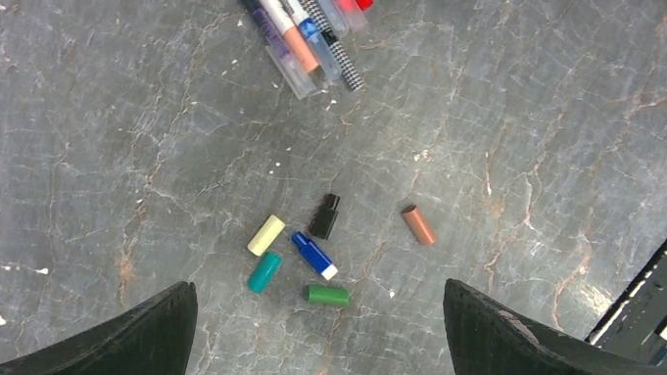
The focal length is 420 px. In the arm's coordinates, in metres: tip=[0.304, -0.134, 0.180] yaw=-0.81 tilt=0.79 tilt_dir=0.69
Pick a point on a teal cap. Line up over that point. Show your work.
Teal cap: at (269, 264)
Where the gripper would land: (303, 240)
Offset right in the picture ≈ -0.025 m
Offset up in the picture ≈ -0.018 m
Picture right, in the arm's axes = (cos(yaw), sin(yaw)) = (cos(-0.81), sin(-0.81)) = (0.689, -0.724)
Picture up, in the arm's axes = (-sin(yaw), cos(yaw)) = (0.724, 0.689)
Move = offset right * picture right + offset up * picture up = -0.025 * (0.689, -0.724) + (-0.018) * (0.724, 0.689) = (-0.030, 0.006) m
Target = tip + move = (0.304, -0.134) + (-0.030, 0.006) = (0.274, -0.128) m
Distance to move = sqrt((-0.030)^2 + 0.006^2) = 0.031 m
Already lined up (within 0.02 m)? 0.031 >= 0.02, so no
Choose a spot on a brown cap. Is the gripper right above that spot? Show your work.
Brown cap: at (413, 217)
Where the gripper would land: (303, 240)
Offset right in the picture ≈ 0.082 m
Offset up in the picture ≈ 0.015 m
Picture right, in the arm's axes = (cos(yaw), sin(yaw)) = (cos(-0.81), sin(-0.81)) = (0.689, -0.724)
Picture up, in the arm's axes = (-sin(yaw), cos(yaw)) = (0.724, 0.689)
Move = offset right * picture right + offset up * picture up = 0.082 * (0.689, -0.724) + 0.015 * (0.724, 0.689) = (0.067, -0.049) m
Target = tip + move = (0.304, -0.134) + (0.067, -0.049) = (0.371, -0.183) m
Distance to move = sqrt(0.067^2 + (-0.049)^2) = 0.083 m
Lined up (within 0.02 m)? 0.083 >= 0.02, so no
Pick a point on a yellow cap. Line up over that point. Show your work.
Yellow cap: at (272, 227)
Where the gripper would land: (303, 240)
Offset right in the picture ≈ -0.022 m
Offset up in the picture ≈ 0.010 m
Picture right, in the arm's axes = (cos(yaw), sin(yaw)) = (cos(-0.81), sin(-0.81)) = (0.689, -0.724)
Picture up, in the arm's axes = (-sin(yaw), cos(yaw)) = (0.724, 0.689)
Move = offset right * picture right + offset up * picture up = -0.022 * (0.689, -0.724) + 0.010 * (0.724, 0.689) = (-0.008, 0.023) m
Target = tip + move = (0.304, -0.134) + (-0.008, 0.023) = (0.296, -0.111) m
Distance to move = sqrt((-0.008)^2 + 0.023^2) = 0.024 m
Already lined up (within 0.02 m)? 0.024 >= 0.02, so no
